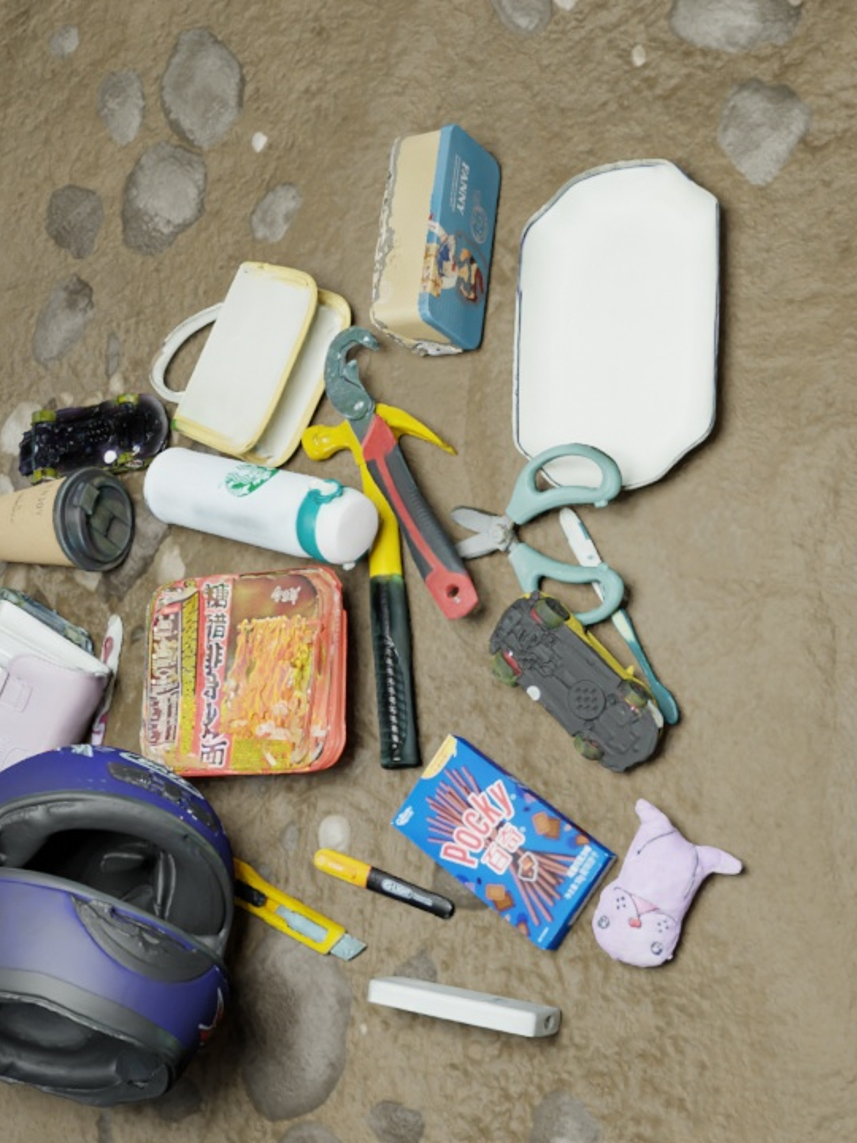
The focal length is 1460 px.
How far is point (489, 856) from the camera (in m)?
1.070
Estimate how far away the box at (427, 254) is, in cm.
118.1
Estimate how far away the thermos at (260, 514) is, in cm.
118.8
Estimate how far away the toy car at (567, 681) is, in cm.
107.0
